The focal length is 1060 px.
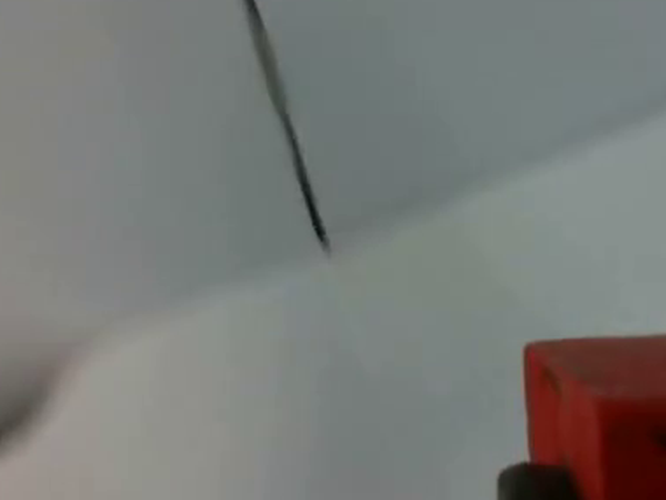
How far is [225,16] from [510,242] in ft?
0.64

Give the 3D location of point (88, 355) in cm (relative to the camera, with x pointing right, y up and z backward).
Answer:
(-10.5, -4.5, -46.9)

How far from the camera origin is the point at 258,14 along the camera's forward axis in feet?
1.05

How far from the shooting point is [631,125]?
1.580ft

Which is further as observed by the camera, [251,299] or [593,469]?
[251,299]

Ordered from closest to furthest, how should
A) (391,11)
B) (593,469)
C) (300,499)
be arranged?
(593,469) < (391,11) < (300,499)

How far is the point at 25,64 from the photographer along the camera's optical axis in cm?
30.3

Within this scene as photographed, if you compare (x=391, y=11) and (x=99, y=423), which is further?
(x=99, y=423)

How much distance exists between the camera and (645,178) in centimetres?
46.9

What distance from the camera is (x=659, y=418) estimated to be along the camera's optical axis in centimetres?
9.1

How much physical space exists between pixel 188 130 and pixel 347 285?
0.13m

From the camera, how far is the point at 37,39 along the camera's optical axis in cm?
29.7

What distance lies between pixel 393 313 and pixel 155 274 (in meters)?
0.10

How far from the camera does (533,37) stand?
38.9 centimetres

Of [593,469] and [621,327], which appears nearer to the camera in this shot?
[593,469]

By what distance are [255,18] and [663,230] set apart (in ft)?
0.73

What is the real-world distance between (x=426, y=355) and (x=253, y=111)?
0.461 ft

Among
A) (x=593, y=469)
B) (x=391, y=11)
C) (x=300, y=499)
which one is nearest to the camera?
(x=593, y=469)

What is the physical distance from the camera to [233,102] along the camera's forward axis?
354 millimetres

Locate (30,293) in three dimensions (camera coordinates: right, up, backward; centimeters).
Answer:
(-11.2, -1.6, -40.7)

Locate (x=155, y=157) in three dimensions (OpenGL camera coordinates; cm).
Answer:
(-5.9, 3.1, -36.2)

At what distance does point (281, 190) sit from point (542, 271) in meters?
0.12

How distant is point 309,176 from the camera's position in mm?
412
